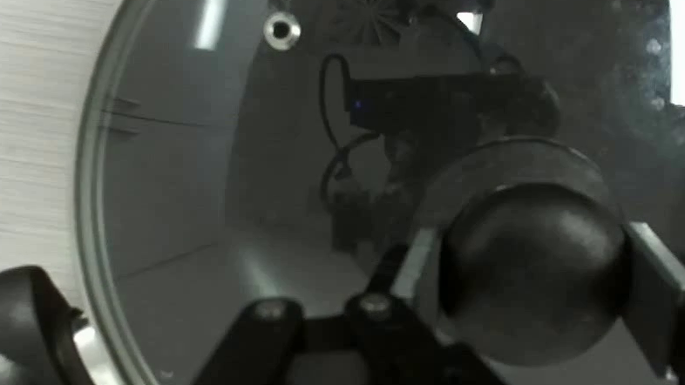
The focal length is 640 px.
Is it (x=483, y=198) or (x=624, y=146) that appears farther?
(x=624, y=146)

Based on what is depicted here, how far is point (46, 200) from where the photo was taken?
326 millimetres

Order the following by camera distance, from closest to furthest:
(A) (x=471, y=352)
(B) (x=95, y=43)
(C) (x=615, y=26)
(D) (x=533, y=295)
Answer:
(A) (x=471, y=352)
(D) (x=533, y=295)
(C) (x=615, y=26)
(B) (x=95, y=43)

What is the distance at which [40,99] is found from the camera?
12.37 inches

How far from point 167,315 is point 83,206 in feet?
0.152

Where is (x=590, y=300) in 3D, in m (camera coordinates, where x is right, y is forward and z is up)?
(0.059, 0.147, -0.026)

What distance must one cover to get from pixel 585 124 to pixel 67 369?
19.2 cm

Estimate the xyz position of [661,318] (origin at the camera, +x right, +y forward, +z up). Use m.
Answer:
(0.069, 0.132, -0.027)

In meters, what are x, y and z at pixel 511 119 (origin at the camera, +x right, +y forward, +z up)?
(0.056, 0.207, 0.024)

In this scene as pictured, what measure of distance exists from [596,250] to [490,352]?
0.036 meters

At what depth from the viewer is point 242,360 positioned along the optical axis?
0.107 metres

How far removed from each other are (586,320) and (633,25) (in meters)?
0.103

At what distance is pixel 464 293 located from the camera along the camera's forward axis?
0.510 ft

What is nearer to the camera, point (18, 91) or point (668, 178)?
point (668, 178)

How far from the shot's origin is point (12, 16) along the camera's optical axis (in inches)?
12.02

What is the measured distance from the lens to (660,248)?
5.65 inches

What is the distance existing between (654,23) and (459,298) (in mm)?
113

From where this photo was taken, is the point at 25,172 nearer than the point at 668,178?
No

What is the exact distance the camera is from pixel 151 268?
0.228 meters

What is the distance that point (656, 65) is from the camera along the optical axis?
19.7 cm

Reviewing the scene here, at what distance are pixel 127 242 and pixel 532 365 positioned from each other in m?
0.141

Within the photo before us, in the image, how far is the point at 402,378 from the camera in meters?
0.100

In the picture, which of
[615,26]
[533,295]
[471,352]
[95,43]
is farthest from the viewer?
[95,43]
